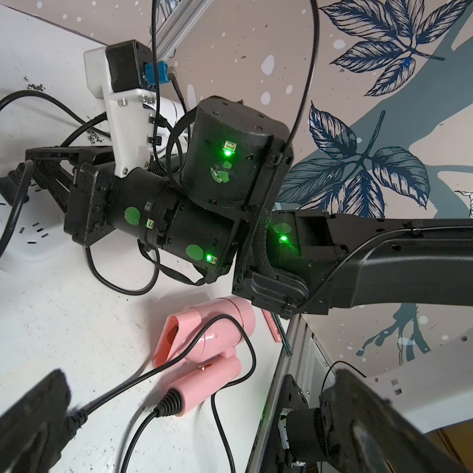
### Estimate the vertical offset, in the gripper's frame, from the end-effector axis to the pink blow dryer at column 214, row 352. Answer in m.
Down: 0.193 m.

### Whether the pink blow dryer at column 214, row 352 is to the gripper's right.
Yes.

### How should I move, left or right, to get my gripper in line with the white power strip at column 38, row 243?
Left.

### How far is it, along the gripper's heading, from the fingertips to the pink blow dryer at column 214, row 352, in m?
0.174 m.

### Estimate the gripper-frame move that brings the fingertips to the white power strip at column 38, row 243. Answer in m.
Left: 0.149 m / down: 0.034 m / forward: 0.155 m.

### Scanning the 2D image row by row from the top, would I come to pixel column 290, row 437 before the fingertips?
No.

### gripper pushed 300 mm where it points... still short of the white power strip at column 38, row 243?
No.

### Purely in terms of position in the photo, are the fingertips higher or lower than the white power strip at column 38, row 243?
Lower.

